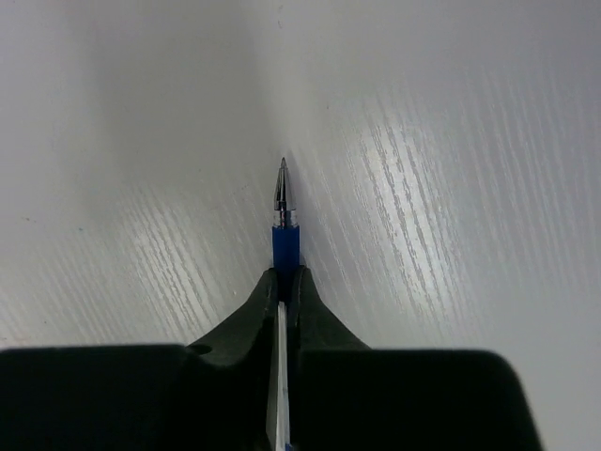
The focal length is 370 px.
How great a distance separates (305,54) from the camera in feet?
0.42

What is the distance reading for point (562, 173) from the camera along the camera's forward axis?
13.9 cm

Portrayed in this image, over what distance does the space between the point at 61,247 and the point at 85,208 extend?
21mm

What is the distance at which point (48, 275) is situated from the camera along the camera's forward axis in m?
0.15

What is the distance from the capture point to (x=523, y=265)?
0.15m

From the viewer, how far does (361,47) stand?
0.13 meters

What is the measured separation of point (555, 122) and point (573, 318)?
8.2 centimetres

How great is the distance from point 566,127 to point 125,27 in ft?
0.53

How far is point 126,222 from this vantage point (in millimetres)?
146

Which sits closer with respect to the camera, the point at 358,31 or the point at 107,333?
the point at 358,31

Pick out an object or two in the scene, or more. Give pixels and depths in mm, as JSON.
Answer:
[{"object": "blue pen", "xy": [286, 246], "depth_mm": 139}]

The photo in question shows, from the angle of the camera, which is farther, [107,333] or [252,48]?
[107,333]

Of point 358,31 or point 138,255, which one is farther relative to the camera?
point 138,255

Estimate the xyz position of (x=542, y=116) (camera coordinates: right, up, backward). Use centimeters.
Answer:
(8.7, 4.1, -13.3)

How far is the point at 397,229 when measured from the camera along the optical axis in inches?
5.72

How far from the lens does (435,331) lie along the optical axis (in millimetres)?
157

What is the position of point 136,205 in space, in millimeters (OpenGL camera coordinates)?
(-65, 9, -144)

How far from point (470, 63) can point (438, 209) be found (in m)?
0.05
